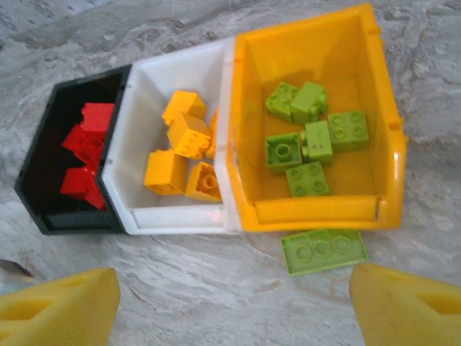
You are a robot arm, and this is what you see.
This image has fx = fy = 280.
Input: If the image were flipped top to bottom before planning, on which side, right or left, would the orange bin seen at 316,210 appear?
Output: right
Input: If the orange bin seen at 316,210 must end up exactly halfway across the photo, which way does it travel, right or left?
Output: left
